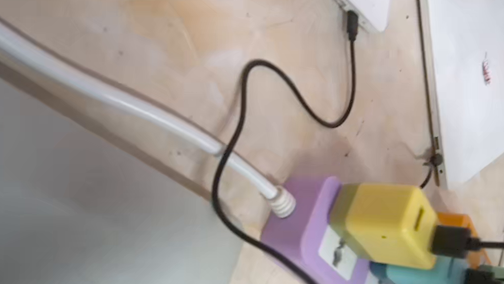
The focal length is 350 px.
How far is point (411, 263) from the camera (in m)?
0.176
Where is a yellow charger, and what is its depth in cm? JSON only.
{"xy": [383, 215], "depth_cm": 16.5}
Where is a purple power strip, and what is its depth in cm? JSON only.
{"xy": [294, 235], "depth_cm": 17.9}
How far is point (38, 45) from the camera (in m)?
0.121
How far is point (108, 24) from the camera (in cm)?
13.7
